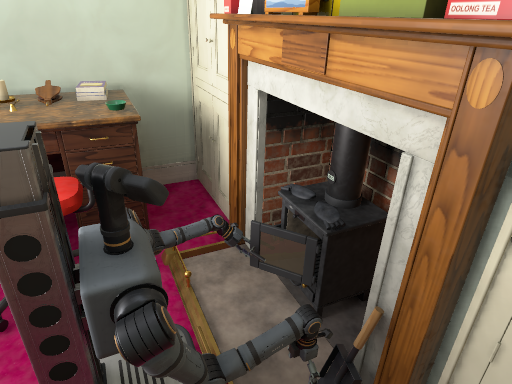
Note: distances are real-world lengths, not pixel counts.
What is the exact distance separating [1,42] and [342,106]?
211.5 centimetres

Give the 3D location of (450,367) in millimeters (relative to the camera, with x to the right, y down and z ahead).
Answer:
(497, 449, 892)

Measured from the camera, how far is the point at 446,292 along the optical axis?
0.827 metres

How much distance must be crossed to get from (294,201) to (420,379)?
814 millimetres

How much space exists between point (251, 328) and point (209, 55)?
1612 mm

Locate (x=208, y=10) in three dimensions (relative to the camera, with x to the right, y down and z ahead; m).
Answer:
(-0.281, -1.072, 2.062)

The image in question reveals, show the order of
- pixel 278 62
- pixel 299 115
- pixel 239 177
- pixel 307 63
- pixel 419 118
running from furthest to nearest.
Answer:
pixel 239 177
pixel 299 115
pixel 278 62
pixel 307 63
pixel 419 118

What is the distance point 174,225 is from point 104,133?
0.768 meters

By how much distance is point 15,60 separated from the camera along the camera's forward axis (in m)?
2.124

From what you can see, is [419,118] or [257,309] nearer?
[419,118]

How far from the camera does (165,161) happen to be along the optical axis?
280.4 centimetres

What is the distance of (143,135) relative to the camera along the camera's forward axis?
104.05 inches

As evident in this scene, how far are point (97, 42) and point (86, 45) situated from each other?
71mm

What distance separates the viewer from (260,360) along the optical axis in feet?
3.133

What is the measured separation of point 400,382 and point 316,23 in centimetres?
101.8

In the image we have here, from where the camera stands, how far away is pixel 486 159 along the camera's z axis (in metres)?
0.664

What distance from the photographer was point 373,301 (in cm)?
109.4

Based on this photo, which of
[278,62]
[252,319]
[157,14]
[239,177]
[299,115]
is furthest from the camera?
[157,14]

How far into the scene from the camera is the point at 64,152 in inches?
69.69

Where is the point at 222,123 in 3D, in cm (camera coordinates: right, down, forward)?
(-21.2, -43.3, 220.7)

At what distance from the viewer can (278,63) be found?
4.299ft

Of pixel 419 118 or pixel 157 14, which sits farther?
pixel 157 14
